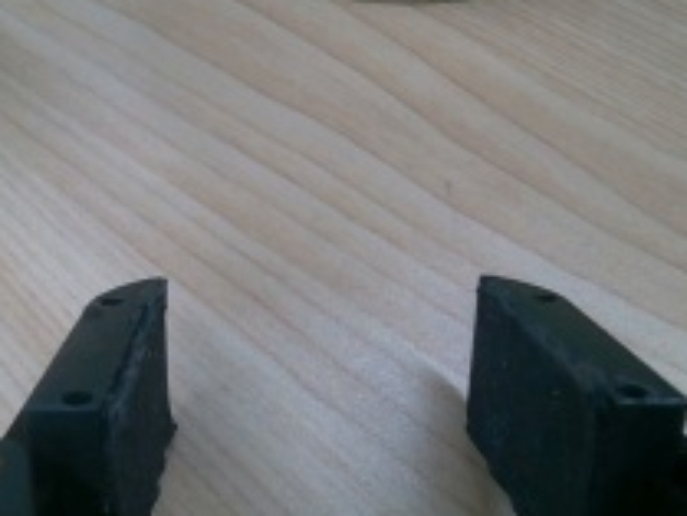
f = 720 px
[request] Relative to the spot at pixel <626, 244>, how far back does the spot at pixel <665, 60> sit?
[reply] approx. 1.1 inches
[request] Please report the distance between the lens and the tabletop located at <307, 136>.
[reply] approx. 5.5 inches
[request] Out of the spot at pixel <225, 491> and the spot at pixel <297, 244>, which is closer in?
[reply] the spot at pixel <225, 491>
[request] How far does the spot at pixel <665, 60> sit from the tabletop located at <307, 136>?
[reply] approx. 3.1 inches
